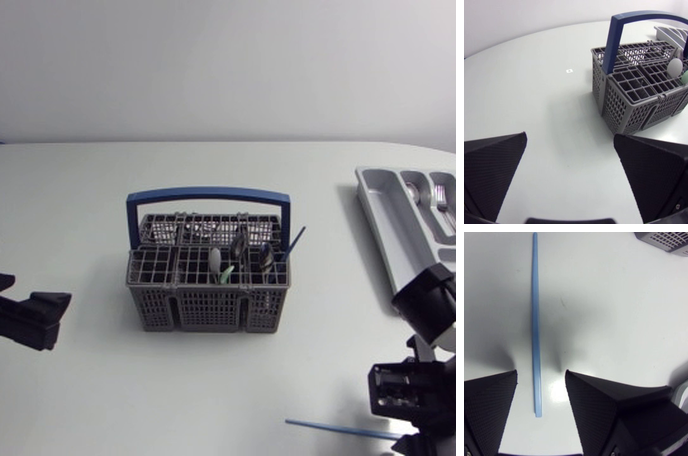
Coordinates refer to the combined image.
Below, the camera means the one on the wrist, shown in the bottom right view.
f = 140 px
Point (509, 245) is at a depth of 3.8 in.
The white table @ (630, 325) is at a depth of 5.5 in.
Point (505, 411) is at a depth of 3.6 in.
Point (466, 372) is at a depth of 4.0 in.
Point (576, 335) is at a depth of 4.9 in.
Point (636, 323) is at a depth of 5.6 in.
